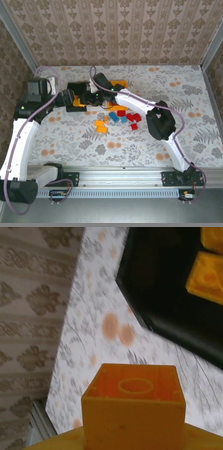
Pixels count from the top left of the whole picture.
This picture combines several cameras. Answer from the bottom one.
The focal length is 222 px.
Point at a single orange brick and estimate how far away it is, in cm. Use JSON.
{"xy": [133, 425], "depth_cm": 6.5}
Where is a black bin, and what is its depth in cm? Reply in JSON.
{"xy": [184, 311], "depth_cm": 21.9}
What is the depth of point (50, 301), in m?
0.480
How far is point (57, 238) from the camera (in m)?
0.431
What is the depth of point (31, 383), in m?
0.546
